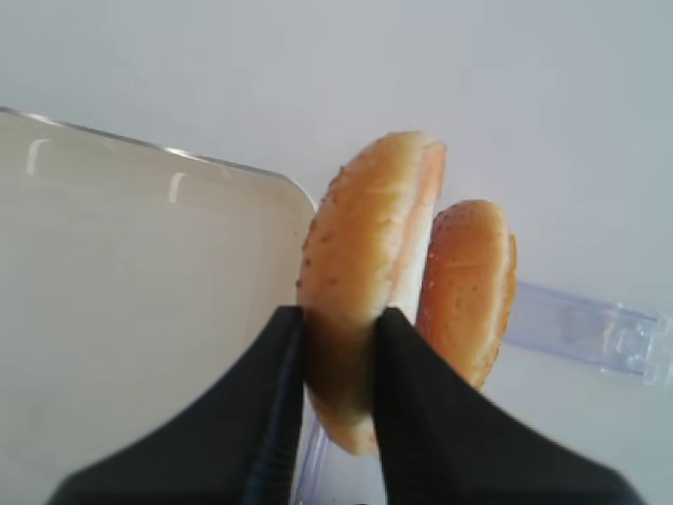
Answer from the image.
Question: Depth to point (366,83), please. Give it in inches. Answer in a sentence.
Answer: The distance between the lens and point (366,83) is 11.0 in.

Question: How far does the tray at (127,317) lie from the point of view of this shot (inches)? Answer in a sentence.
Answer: The tray at (127,317) sits 11.3 in from the camera.

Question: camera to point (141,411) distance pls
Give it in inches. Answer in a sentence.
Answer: The camera is separated from point (141,411) by 11.4 in.

